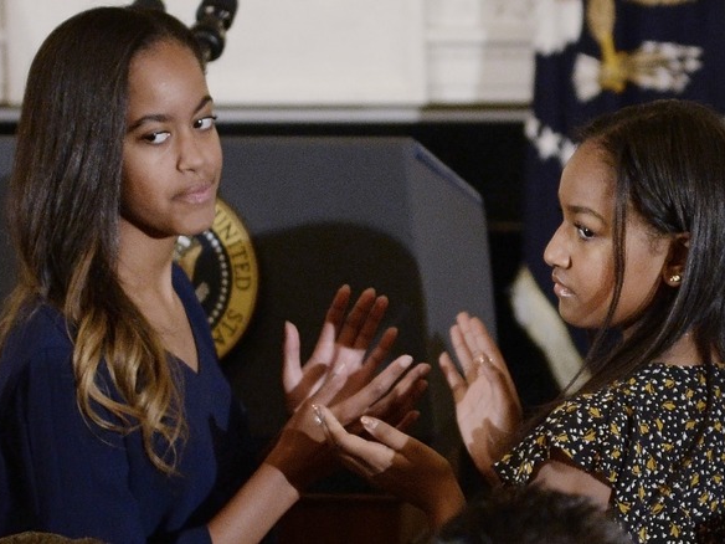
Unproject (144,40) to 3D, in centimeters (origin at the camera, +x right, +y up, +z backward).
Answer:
(-27, 29, -329)

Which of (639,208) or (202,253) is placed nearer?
(639,208)

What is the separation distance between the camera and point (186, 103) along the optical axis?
335 cm

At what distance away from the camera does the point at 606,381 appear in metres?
2.99

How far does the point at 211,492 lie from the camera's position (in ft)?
11.3

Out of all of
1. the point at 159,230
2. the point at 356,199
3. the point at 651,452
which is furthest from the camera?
the point at 356,199

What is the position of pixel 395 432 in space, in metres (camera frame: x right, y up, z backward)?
(0.04, -0.20, -3.35)

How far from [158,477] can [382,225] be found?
941 mm

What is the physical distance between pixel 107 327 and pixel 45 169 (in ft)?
0.75

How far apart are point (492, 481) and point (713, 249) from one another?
492 millimetres

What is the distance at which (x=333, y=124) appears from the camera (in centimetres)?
722

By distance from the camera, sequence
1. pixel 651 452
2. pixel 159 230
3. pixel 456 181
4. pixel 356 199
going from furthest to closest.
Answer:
1. pixel 456 181
2. pixel 356 199
3. pixel 159 230
4. pixel 651 452

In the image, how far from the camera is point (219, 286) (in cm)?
418

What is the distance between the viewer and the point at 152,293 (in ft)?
11.7

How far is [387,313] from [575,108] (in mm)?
2432

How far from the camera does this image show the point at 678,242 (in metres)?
3.06

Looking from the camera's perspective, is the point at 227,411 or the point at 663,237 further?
the point at 227,411

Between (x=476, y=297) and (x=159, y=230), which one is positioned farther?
(x=476, y=297)

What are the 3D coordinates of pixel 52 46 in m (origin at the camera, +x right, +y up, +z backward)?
(-0.38, 0.28, -3.25)

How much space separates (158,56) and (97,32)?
8 centimetres

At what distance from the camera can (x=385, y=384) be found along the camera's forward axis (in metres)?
3.55

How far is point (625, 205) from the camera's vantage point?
306cm

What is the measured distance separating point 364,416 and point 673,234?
20.7 inches
